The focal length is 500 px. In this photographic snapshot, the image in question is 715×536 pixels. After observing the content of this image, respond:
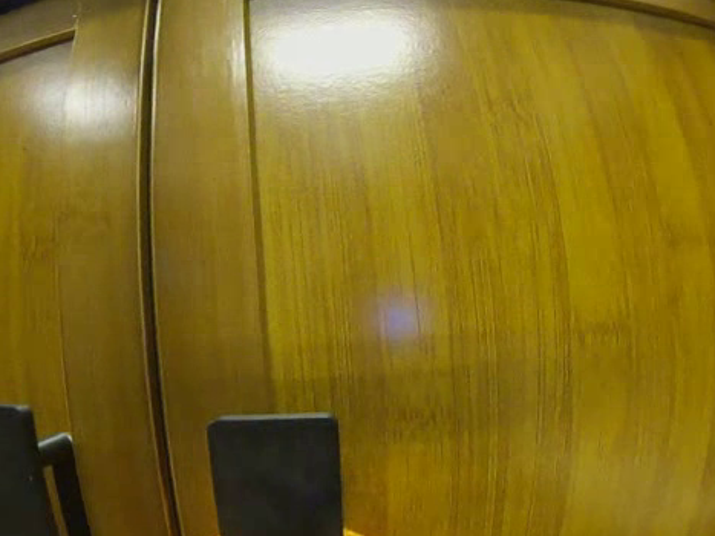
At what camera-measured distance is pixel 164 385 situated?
13.9 cm

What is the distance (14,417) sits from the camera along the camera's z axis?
107mm

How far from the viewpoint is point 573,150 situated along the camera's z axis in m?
0.146

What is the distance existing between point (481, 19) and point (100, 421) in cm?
20.8

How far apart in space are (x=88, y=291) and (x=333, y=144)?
9.6 cm

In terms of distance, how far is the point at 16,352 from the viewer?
0.470 feet

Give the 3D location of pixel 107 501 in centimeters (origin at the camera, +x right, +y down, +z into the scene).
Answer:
(-8.3, 9.1, 13.4)

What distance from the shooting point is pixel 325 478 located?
0.104 meters

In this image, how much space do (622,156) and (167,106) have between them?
15.4cm

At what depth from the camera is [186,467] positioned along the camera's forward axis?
13.5 cm

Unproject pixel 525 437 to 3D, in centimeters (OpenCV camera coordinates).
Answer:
(5.4, 5.6, 13.6)

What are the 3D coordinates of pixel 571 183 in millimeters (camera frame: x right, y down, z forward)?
(69, -31, 145)

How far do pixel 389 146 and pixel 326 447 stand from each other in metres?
0.099

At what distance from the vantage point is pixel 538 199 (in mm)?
144

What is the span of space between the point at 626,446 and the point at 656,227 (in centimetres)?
8.1

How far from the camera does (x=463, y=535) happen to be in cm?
13.1

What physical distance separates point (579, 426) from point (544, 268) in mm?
57

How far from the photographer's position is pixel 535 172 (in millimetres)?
145
